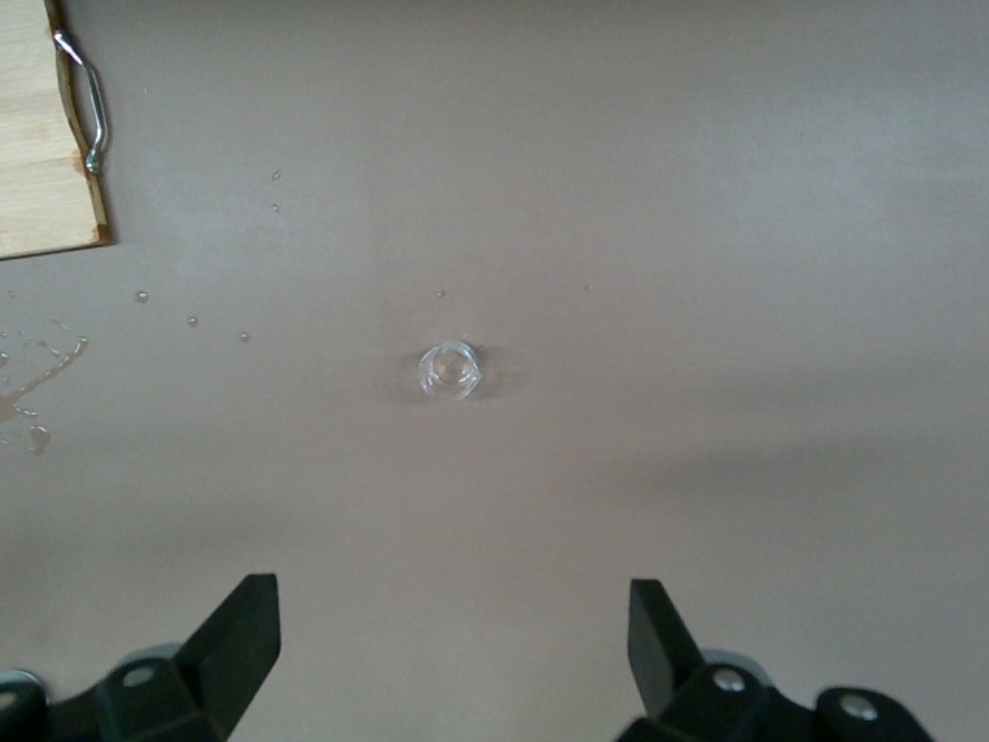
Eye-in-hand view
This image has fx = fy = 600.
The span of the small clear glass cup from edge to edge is 5.7 centimeters.
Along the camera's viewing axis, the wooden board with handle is 53.0 centimeters out.
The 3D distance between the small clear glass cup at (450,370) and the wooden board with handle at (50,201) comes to 38.8 centimeters.
